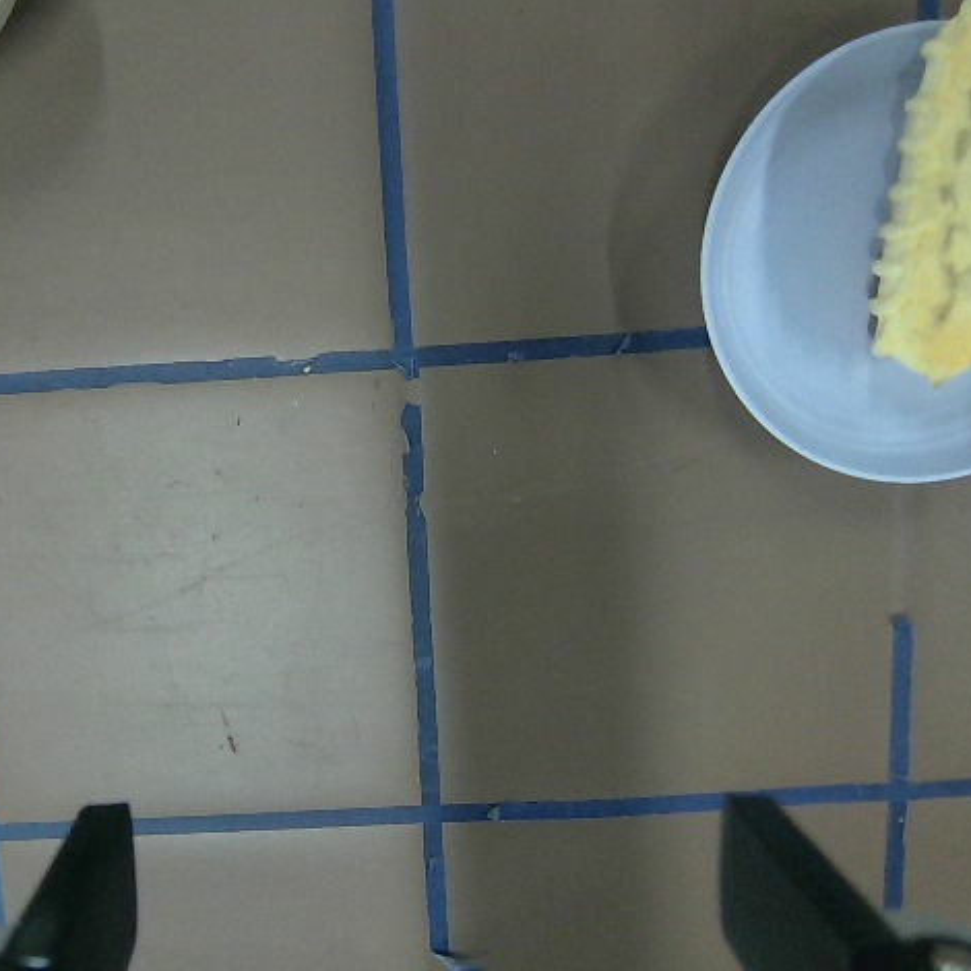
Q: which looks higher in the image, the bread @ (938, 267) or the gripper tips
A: The bread @ (938, 267) is higher in the image.
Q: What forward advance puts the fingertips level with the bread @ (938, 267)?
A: The bread @ (938, 267) is 11.7 in ahead.
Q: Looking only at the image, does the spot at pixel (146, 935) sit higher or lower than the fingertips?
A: The spot at pixel (146, 935) is lower in the image.
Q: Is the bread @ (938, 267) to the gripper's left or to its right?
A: Hmm, right.
